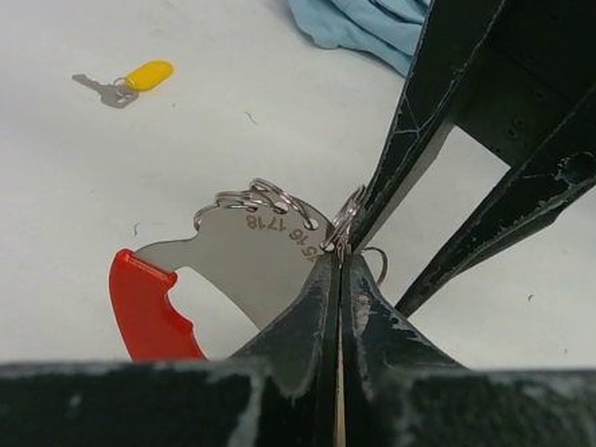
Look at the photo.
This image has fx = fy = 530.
[request] Distance to the spot at (291, 7) exceeds distance to the red handle at (152, 303) by how much?
[reply] It's 336mm farther away.
[request] Distance to the spot at (489, 173) exceeds distance to the spot at (346, 339) by how much?
[reply] It's 320mm farther away.
[request] Distance to the spot at (444, 14) exceeds distance to the spot at (250, 354) by how much?
[reply] It's 53mm farther away.
[request] Distance to the spot at (242, 4) exceeds distance to the numbered metal plate at (253, 257) by how much?
[reply] It's 374mm farther away.
[request] Range to the spot at (532, 125)?
[reply] About 168mm from the camera.
